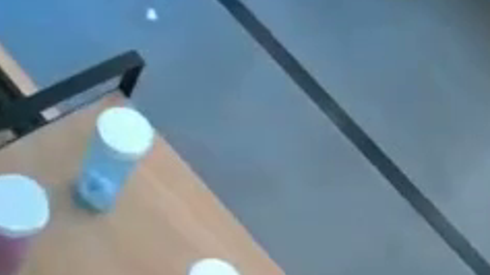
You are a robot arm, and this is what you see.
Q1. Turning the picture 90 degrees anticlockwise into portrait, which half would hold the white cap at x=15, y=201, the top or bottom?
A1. bottom

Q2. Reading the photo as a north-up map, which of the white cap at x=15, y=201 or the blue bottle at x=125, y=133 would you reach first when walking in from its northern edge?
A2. the blue bottle

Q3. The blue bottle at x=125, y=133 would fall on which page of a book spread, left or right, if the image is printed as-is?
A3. left

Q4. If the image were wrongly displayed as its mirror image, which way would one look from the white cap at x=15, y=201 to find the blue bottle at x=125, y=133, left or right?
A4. left

